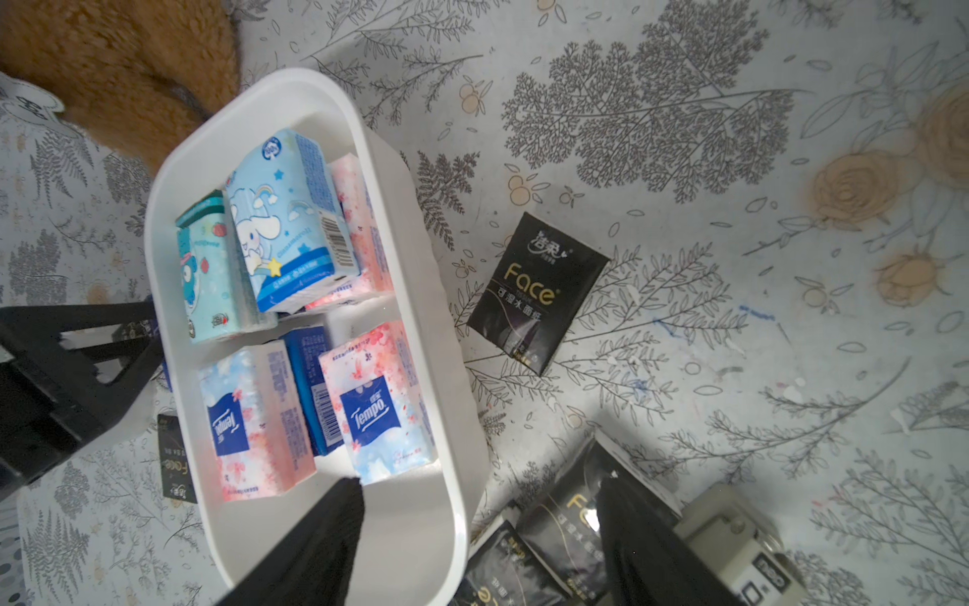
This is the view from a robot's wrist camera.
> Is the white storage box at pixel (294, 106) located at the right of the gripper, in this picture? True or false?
false
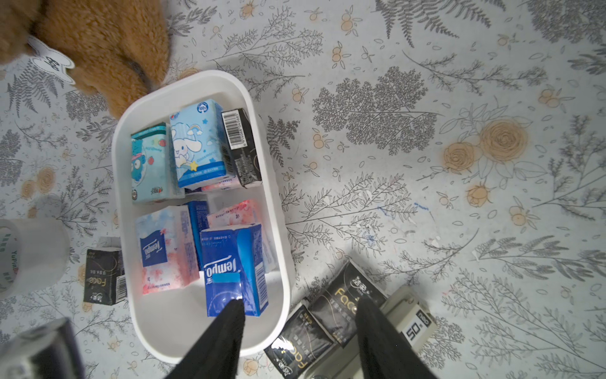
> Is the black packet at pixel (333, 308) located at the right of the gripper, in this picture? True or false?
true
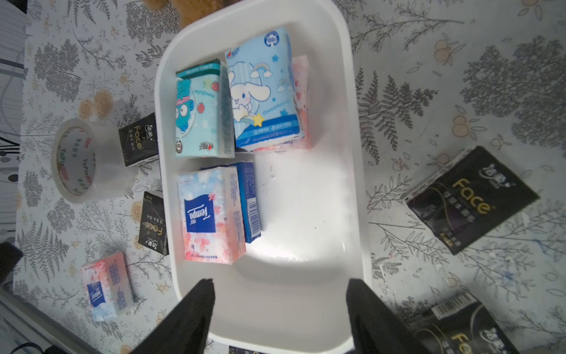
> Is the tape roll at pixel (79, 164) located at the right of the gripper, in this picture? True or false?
false
